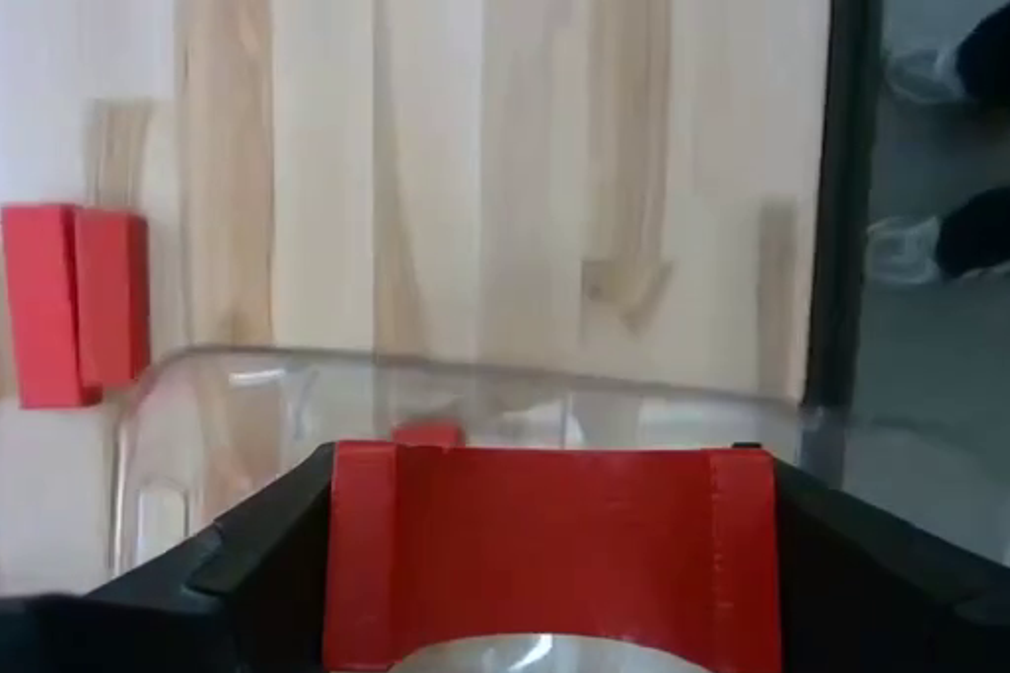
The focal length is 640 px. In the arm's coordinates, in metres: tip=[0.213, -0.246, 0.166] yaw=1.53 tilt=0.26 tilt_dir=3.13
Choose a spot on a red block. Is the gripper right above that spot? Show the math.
Red block: at (553, 553)
Spot straight below the gripper: (545, 472)
Offset right in the image ≈ -0.001 m
Offset up in the image ≈ -0.006 m
Image right, in the arm's axes = (cos(yaw), sin(yaw)) = (cos(1.53), sin(1.53)) = (0.041, 0.999)
Image up, in the arm's axes = (-sin(yaw), cos(yaw)) = (-0.999, 0.041)
Move = offset right × image right + offset up × image up = -0.001 × (0.041, 0.999) + (-0.006) × (-0.999, 0.041) = (0.006, -0.001) m
New position = tip + move = (0.213, -0.246) + (0.006, -0.001) = (0.219, -0.247) m
Distance to move = √(0.006² + (-0.001)²) = 0.006 m
Lined up (within 0.02 m)? 0.006 < 0.02, so yes
